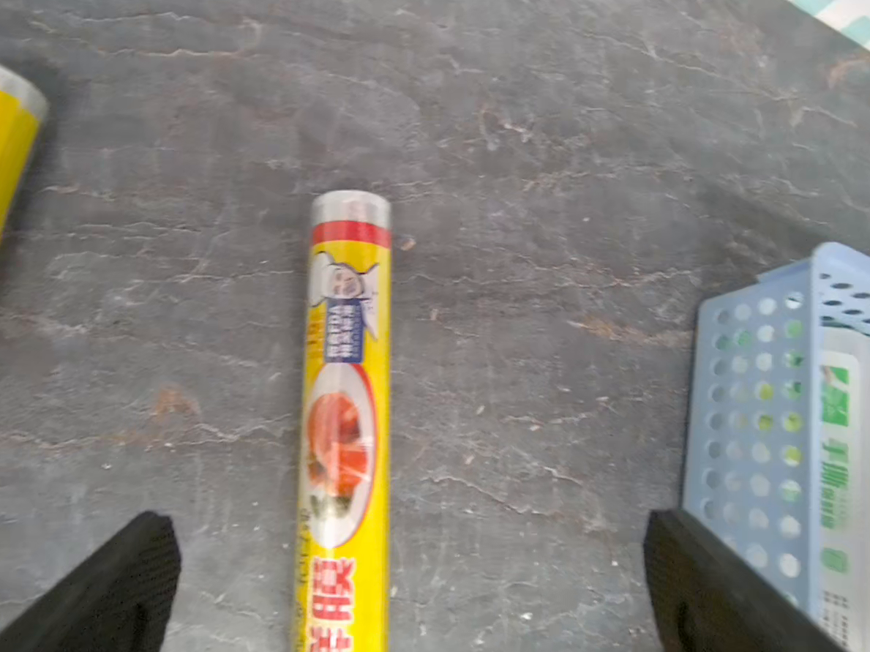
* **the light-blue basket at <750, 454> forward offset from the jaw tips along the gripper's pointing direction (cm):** 11.9
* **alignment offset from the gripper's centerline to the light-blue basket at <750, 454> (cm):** 17.6 right, 10.2 down
